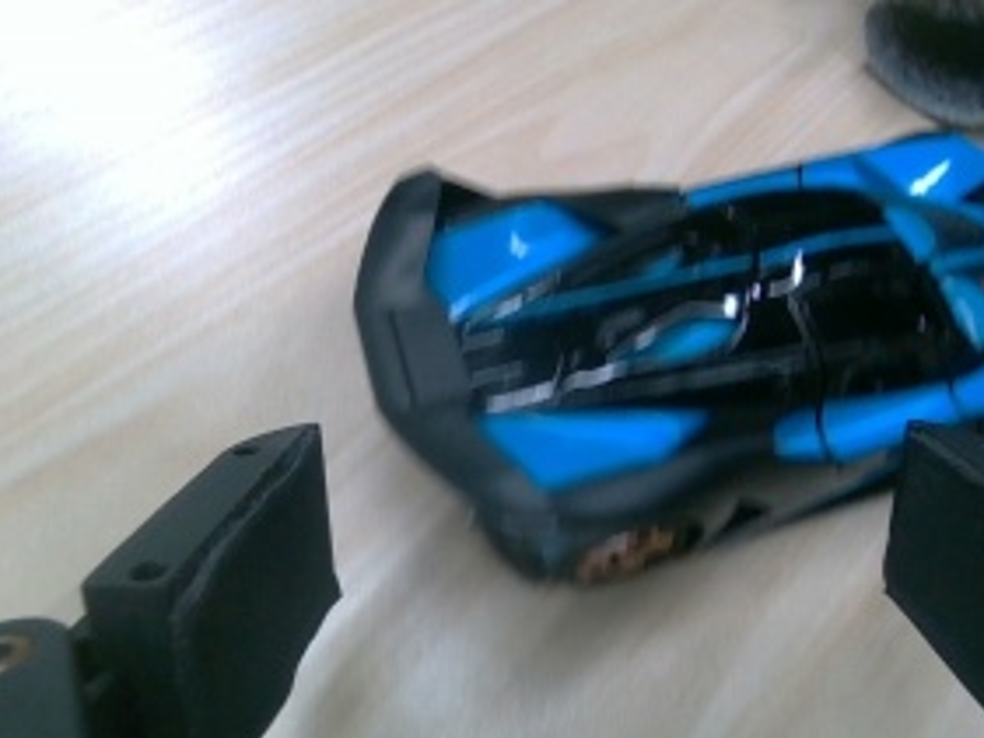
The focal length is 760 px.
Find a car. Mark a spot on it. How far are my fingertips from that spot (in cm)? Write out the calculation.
Where the fingertips would meet: at (601, 470), depth ~ 11.4 cm
Car: at (747, 358), depth ~ 11.9 cm
Forward = object depth - fingertip depth = 11.9 - 11.4 = 0.5 cm
Right of the fingertips ~ 2.3 cm
Down from the fingertips ~ -1.7 cm
Total distance = sqrt(forward**2 + right**2 + down**2) = sqrt(0.5**2 + 2.3**2 + (-1.7)**2) = 2.9 cm
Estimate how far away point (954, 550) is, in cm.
8.0
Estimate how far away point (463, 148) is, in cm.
18.4
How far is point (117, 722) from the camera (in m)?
0.057
